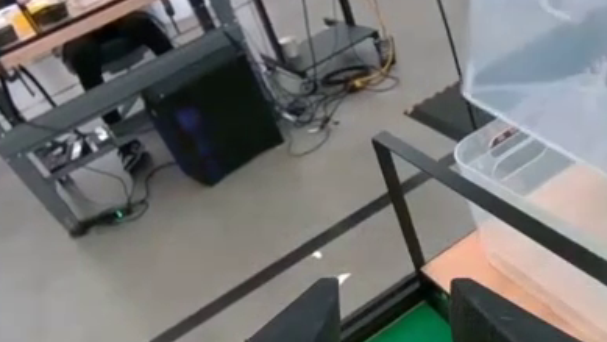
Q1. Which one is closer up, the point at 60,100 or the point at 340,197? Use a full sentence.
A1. In the depth comparison of the point at 60,100 and the point at 340,197, the closer one is the point at 340,197.

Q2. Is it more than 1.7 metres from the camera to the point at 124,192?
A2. Yes.

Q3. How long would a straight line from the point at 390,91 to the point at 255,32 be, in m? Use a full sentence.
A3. The real-world distance between the point at 390,91 and the point at 255,32 is approximately 1.07 metres.

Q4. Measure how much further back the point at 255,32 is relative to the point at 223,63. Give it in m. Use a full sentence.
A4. The point at 255,32 is more remote from the camera than the point at 223,63 by 0.92 metres.

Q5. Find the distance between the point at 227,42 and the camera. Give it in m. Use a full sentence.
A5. Measured from the camera, the point at 227,42 is 2.49 metres away.

